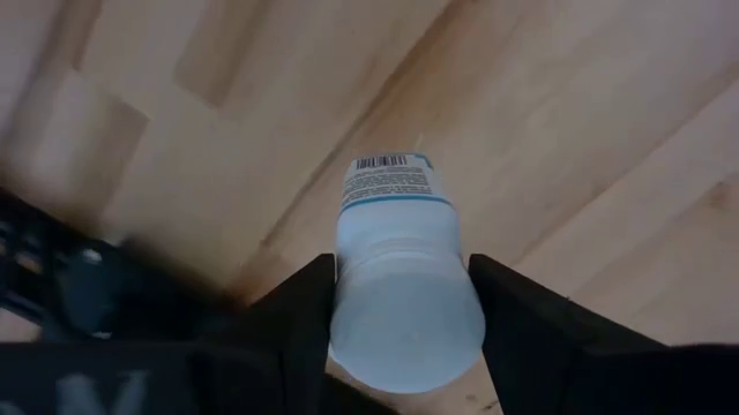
closer to viewer the white bottle at (404,288) vs the surface at (696,63):
The white bottle at (404,288).
farther from camera (the surface at (181,278) vs the surface at (323,20)):
The surface at (181,278).
the surface at (194,57) z-depth:
193mm.
distance camera to the surface at (621,288):
246mm.
real distance the surface at (621,288) to the white bottle at (404,288):
227mm.
